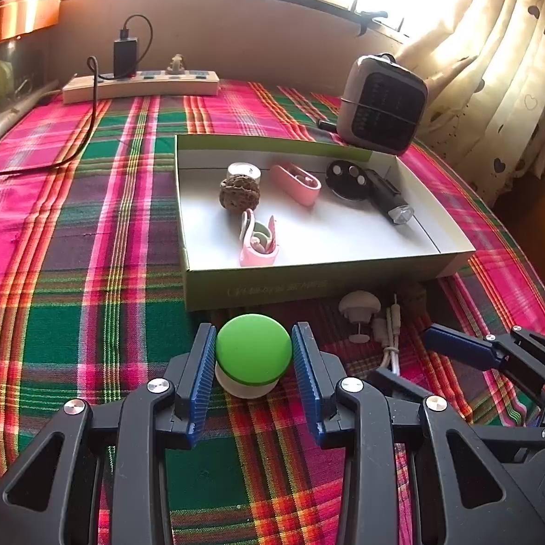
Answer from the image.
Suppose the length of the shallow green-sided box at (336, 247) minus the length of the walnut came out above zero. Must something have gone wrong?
no
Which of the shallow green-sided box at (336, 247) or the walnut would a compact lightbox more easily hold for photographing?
the walnut
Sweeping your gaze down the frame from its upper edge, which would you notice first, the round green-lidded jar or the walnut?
the walnut
